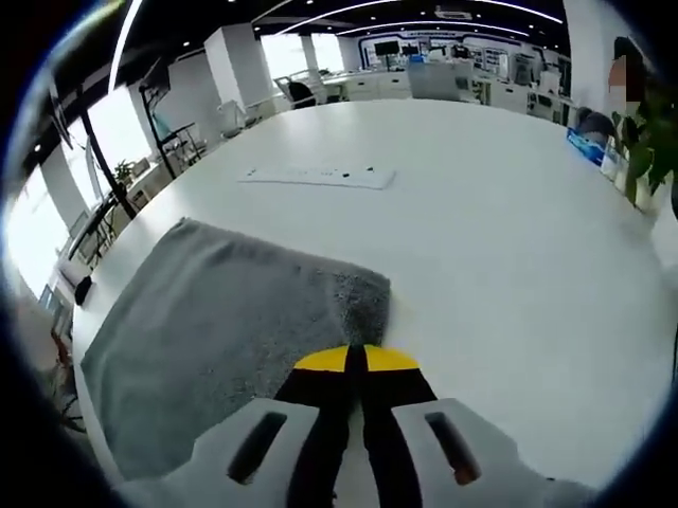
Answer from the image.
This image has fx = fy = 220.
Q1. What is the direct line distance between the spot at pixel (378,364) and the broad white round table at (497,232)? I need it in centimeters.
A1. 16.0

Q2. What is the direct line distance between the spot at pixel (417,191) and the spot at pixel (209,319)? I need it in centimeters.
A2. 24.1

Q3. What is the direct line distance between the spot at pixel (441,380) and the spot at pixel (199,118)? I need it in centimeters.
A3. 503.1

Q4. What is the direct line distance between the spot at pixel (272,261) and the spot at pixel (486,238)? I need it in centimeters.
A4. 18.7

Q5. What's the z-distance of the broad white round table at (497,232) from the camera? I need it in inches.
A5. 6.7

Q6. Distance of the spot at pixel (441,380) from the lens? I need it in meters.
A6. 0.105

